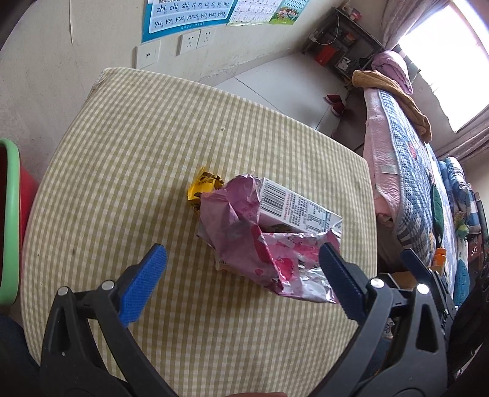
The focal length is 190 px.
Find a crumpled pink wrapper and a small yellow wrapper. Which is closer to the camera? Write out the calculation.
Crumpled pink wrapper: at (260, 244), depth: about 12.9 cm
Small yellow wrapper: at (203, 186), depth: about 17.2 cm
Compare the depths: 12.9 < 17.2
Answer: crumpled pink wrapper
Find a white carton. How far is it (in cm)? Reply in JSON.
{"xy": [293, 208], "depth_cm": 17.7}
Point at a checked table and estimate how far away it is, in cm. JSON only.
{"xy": [128, 147], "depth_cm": 18.9}
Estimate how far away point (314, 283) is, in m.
0.140
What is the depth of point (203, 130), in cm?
23.2
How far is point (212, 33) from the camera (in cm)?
52.8
